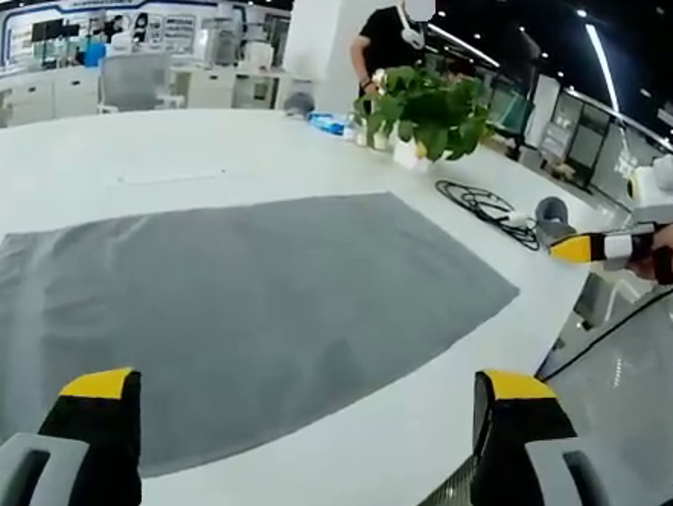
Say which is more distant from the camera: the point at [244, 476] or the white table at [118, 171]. The white table at [118, 171]
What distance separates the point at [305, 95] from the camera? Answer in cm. 113.1 cm
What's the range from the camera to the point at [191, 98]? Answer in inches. 91.6 in
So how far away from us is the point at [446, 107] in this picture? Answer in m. 0.711 m
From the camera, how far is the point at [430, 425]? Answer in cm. 24.8 cm
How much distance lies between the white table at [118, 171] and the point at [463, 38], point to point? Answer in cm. 594.7 cm
